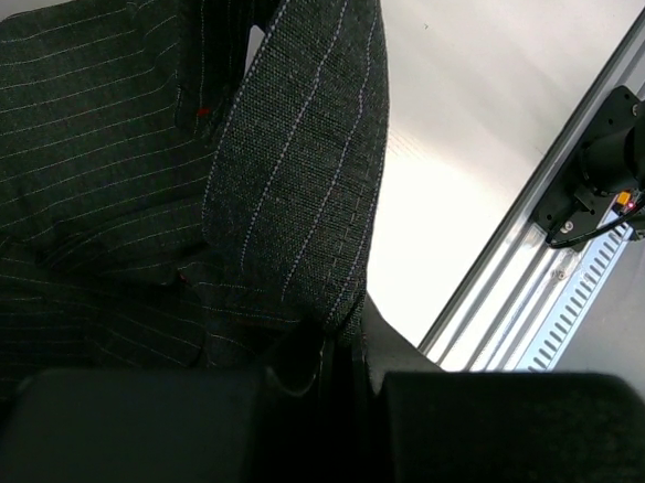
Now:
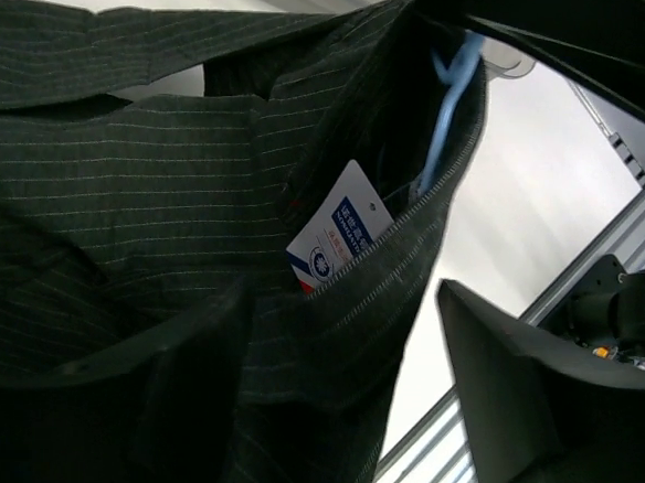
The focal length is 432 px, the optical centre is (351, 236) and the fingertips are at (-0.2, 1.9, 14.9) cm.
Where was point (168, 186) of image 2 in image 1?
[69, 131]
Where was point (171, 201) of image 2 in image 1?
[79, 147]
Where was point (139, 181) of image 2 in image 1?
[32, 134]
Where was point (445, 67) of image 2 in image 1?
out of view
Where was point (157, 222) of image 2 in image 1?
[71, 176]
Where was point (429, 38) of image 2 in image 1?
out of view
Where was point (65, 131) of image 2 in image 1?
out of view
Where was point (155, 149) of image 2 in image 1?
[34, 89]
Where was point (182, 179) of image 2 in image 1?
[83, 117]
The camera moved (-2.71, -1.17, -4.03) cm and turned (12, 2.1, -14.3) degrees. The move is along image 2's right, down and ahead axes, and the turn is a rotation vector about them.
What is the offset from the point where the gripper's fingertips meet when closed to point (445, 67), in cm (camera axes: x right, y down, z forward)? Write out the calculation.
In image 1: out of view, so can't triangulate
Depth ~ 14.3 cm
Right of the camera = (x - centre x) * depth / focal length = (445 - 351) * 14.3 / 432 = 3.1 cm
Down from the camera = (y - centre y) * depth / focal length = (67 - 236) * 14.3 / 432 = -5.6 cm
From the fingertips = (right, down, depth) - fingertips = (3.1, -5.6, 14.3) - (-0.2, 1.9, 14.9) = (3.3, -7.5, -0.6) cm
Would closing now pinch that exact spot? no
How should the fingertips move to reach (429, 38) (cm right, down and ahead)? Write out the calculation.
In image 1: out of view, so can't triangulate
Depth ~ 15.4 cm
Right of the camera = (x - centre x) * depth / focal length = (429 - 351) * 15.4 / 432 = 2.8 cm
Down from the camera = (y - centre y) * depth / focal length = (38 - 236) * 15.4 / 432 = -7.1 cm
From the fingertips = (right, down, depth) - fingertips = (2.8, -7.1, 15.4) - (-0.2, 1.9, 14.9) = (3.0, -9.0, 0.5) cm
Would closing now pinch that exact spot? no
